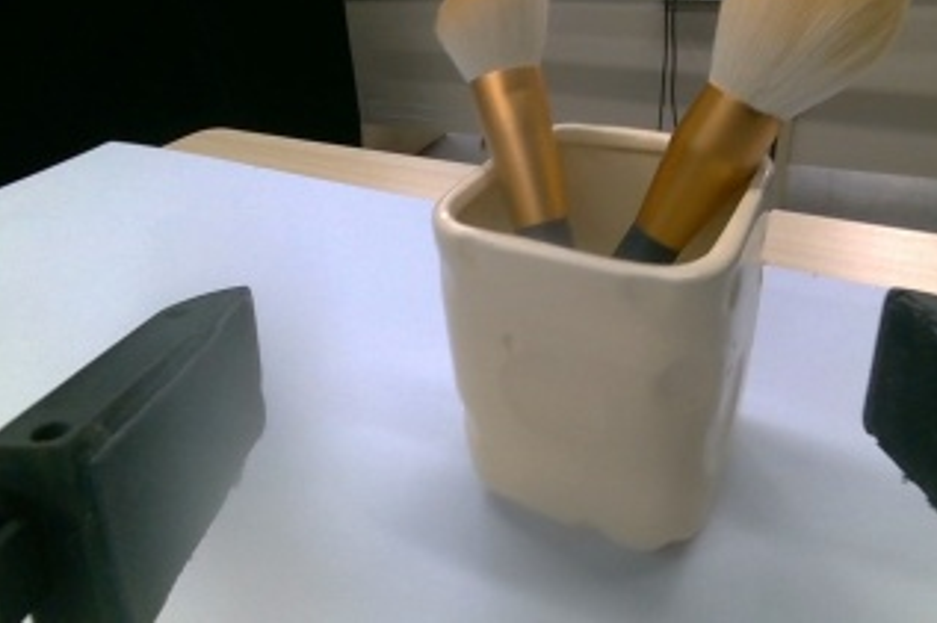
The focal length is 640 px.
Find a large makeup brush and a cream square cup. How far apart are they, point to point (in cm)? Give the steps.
Large makeup brush: at (817, 1), depth ≈ 14.8 cm
Cream square cup: at (598, 341), depth ≈ 15.7 cm
Difference across the image ≈ 9.4 cm
Depth difference = 15.7 - 14.8 = 0.9 cm
Total distance = sqrt(difference across the image^2 + depth difference^2) = sqrt(9.4^2 + 0.9^2) = 9.4 cm
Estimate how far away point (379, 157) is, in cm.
55.3
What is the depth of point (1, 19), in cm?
115.9
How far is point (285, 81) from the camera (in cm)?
140.7
